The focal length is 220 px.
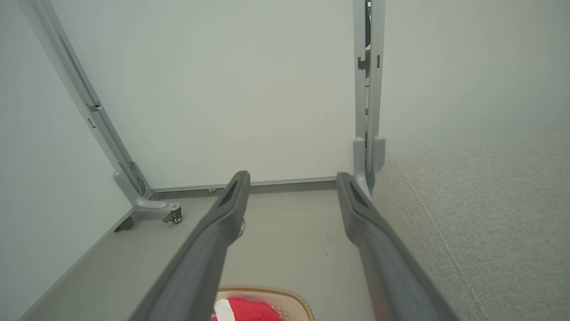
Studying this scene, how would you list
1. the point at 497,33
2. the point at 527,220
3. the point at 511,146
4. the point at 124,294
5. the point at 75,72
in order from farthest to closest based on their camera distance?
1. the point at 75,72
2. the point at 124,294
3. the point at 497,33
4. the point at 511,146
5. the point at 527,220

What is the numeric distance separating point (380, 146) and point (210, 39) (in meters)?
0.67

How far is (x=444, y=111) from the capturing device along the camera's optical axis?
692 mm

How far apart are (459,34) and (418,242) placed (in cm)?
62.1

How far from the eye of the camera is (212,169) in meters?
0.92

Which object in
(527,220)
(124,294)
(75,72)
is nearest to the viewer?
(527,220)

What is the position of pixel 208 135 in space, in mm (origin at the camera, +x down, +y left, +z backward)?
(-94, 293, -847)

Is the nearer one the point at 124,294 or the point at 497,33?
the point at 497,33

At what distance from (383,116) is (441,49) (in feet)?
0.79

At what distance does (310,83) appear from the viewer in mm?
708

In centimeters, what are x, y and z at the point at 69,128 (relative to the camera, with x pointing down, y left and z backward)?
(-10.3, 70.3, -68.9)

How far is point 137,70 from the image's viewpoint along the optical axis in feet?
2.46

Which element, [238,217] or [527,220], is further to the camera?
[527,220]

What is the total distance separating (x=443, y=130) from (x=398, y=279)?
0.84 m

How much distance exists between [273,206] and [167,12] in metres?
0.75

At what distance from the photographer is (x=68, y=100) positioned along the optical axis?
2.254 ft

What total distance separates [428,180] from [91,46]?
106.7cm

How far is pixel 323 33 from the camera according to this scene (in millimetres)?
635

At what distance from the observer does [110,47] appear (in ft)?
2.36

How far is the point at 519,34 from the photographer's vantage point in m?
0.56

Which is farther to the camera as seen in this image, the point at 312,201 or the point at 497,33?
the point at 312,201

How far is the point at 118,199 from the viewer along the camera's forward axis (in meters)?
0.84

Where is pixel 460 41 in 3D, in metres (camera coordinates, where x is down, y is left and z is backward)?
(-0.336, -0.498, -0.594)
